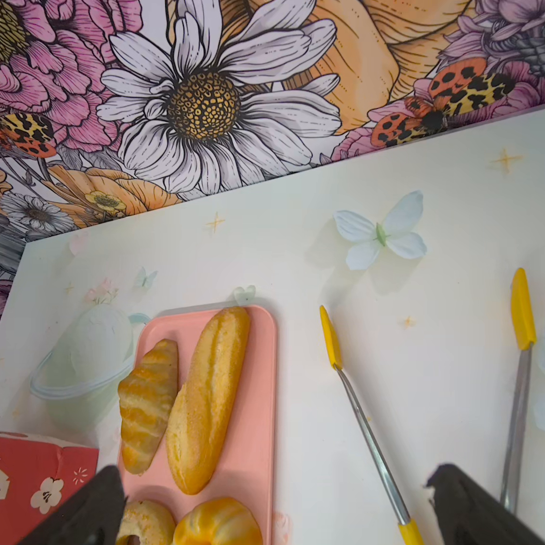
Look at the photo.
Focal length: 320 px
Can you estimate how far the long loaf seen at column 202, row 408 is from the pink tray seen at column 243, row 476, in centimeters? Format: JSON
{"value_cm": 8.3}
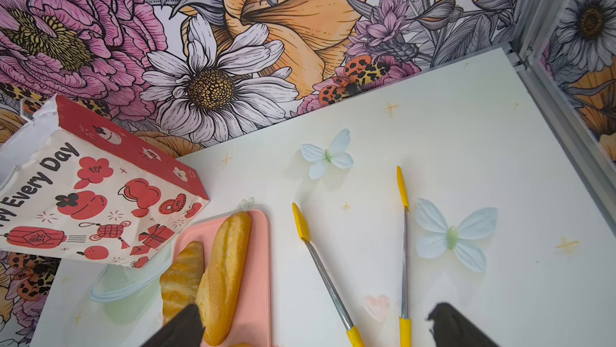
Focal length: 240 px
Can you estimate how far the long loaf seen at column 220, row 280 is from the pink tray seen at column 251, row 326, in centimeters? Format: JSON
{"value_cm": 8.4}
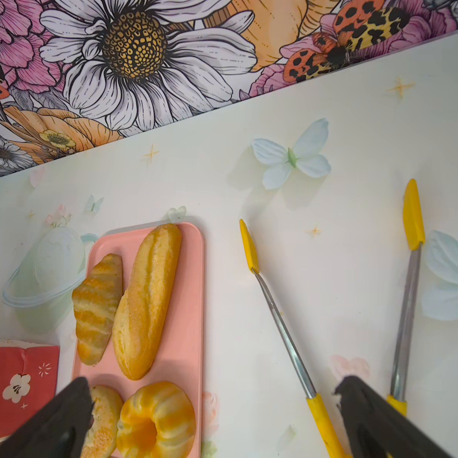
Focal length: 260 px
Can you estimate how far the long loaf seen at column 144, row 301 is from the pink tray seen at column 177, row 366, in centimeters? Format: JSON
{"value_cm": 9.1}
